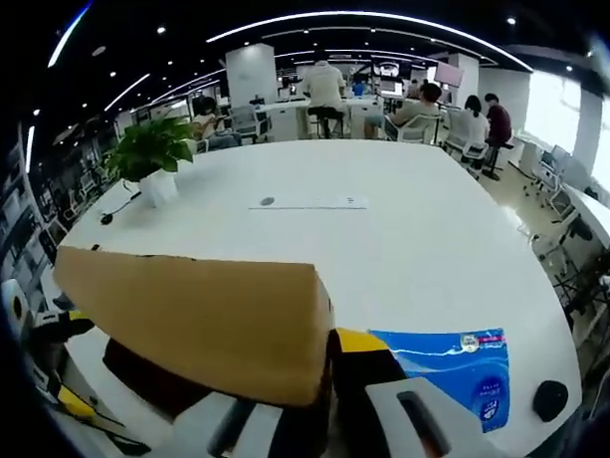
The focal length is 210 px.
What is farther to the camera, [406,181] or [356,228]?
[406,181]

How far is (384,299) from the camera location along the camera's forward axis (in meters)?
0.290

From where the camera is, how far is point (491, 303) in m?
0.235

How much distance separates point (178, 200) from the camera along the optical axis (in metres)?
0.641

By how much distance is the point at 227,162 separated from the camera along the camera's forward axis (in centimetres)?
87.0

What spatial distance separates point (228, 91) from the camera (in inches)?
168.20

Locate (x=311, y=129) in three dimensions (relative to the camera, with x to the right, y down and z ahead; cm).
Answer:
(9.0, -156.1, 304.8)

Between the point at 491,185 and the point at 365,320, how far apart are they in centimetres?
306.8

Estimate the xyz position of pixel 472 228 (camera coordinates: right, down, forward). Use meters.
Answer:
(0.392, -0.004, 0.380)

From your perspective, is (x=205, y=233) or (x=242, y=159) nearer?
(x=205, y=233)

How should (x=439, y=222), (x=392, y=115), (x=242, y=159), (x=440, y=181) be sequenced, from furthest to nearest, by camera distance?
(x=392, y=115), (x=242, y=159), (x=440, y=181), (x=439, y=222)

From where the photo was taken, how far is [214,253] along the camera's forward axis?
0.412 metres

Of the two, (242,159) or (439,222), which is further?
(242,159)

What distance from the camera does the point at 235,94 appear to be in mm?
4225

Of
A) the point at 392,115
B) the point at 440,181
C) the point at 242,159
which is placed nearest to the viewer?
the point at 440,181

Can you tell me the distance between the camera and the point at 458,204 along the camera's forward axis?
0.459m

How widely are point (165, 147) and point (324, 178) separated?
538 mm

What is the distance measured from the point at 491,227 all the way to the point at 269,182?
2.135 ft

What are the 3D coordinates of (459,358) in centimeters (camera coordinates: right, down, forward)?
(11.2, 9.6, 10.1)

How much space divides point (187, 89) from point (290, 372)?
655.9 cm

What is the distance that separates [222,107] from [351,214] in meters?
5.472

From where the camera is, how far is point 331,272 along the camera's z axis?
34.4 cm

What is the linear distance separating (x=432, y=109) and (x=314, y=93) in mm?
1359
